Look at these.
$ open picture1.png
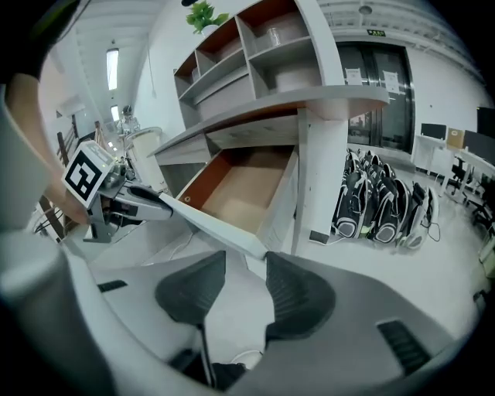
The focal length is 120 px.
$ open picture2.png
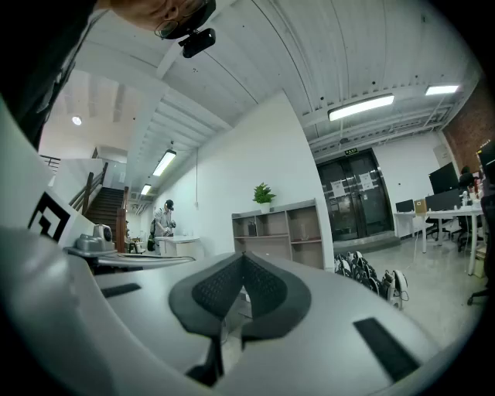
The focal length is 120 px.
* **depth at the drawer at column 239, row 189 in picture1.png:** 240 mm.
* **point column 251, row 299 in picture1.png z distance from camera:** 450 mm.
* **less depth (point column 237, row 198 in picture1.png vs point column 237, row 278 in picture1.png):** Point column 237, row 198 in picture1.png.
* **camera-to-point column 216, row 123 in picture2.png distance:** 1607 mm.
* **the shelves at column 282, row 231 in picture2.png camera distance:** 1065 mm.
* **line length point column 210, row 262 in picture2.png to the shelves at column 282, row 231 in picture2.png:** 1084 mm.
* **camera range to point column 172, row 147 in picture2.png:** 2134 mm.
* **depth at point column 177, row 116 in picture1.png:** 951 mm.
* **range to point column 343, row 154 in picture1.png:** 376 mm.
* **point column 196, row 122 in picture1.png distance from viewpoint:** 768 mm.
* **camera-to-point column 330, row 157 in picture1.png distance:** 413 mm.
